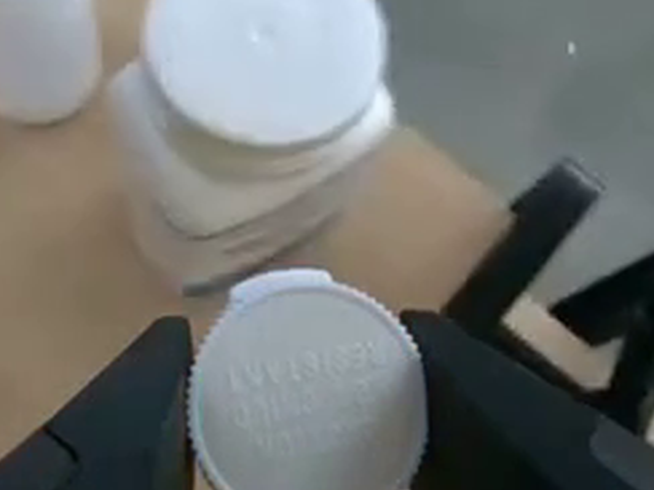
Could you estimate how far point column 497, row 140 is from the camera? Answer in inches. 54.8
Can you measure point column 180, row 218 to point column 548, row 41? Answer in inches. 55.2
what depth is point column 180, row 218 at
Answer in inches. 6.2
What's the as-the-crow-flies distance from point column 574, row 60 to point column 411, row 384? Answer in inches. 57.5
depth of point column 548, row 41
Answer in inches. 57.7
Tell me the distance from the camera to point column 574, row 60. Answer in inches. 57.7
Need to know the nearer one: point column 368, row 207 or point column 411, row 384. point column 411, row 384
Depth to point column 306, row 76, please. Answer in inches. 5.4
